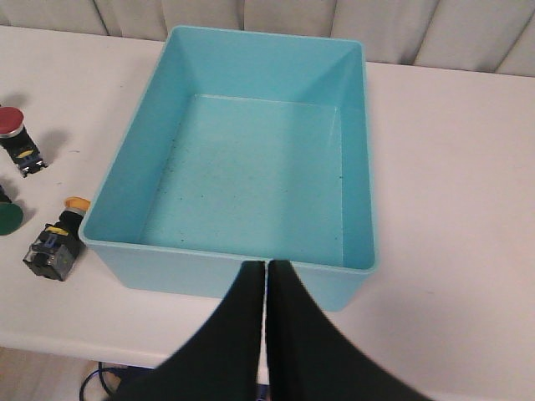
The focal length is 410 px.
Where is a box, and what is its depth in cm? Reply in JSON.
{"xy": [240, 163], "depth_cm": 50.8}
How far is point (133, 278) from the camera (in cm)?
38.0
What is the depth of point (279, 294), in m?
0.092
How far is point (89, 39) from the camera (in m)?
0.664
